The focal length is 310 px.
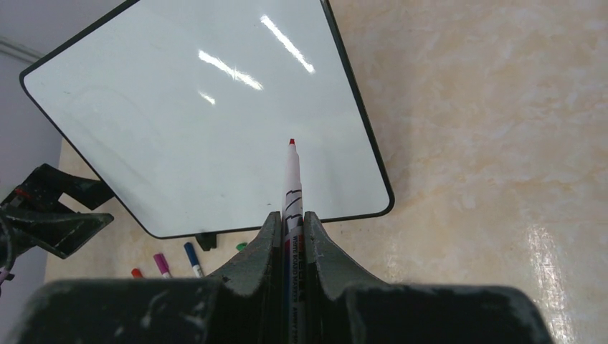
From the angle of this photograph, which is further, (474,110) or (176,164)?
(176,164)

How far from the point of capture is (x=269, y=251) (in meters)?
0.090

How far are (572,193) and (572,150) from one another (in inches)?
1.70

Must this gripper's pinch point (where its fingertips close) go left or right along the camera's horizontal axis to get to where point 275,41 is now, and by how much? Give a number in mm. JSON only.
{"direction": "left", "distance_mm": 21}

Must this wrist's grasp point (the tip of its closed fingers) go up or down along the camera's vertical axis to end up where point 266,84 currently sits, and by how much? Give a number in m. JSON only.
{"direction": "up", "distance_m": 0.107}

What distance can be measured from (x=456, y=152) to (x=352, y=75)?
0.547 ft

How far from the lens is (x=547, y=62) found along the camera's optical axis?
327 millimetres

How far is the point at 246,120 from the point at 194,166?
115mm

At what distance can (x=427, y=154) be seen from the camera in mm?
368

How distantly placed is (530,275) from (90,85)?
1.714 feet

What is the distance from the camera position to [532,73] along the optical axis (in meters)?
0.331

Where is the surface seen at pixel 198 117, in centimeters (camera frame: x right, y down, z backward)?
(-12.0, -6.4, -34.9)

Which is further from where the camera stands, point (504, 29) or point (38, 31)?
point (38, 31)

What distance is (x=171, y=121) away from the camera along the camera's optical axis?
1.194ft

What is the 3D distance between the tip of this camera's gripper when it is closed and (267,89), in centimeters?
18.8

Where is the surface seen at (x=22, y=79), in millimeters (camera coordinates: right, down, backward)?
(-355, -120, -386)

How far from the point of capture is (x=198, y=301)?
0.032m

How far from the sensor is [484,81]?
0.352 m

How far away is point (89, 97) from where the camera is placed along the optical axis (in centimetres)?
37.3

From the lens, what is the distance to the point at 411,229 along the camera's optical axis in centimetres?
36.2

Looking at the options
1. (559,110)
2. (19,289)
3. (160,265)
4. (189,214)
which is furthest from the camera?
(19,289)

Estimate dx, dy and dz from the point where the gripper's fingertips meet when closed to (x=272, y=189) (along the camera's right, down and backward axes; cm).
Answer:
(-3.5, -0.2, -23.2)

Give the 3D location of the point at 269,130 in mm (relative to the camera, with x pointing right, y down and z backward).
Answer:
(-37, -46, -331)

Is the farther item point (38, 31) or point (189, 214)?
point (38, 31)

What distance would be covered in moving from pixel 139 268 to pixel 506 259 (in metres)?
0.578

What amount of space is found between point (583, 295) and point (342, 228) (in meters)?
0.243

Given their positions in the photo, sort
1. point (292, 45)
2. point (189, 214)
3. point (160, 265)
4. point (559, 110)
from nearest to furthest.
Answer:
point (292, 45)
point (559, 110)
point (189, 214)
point (160, 265)
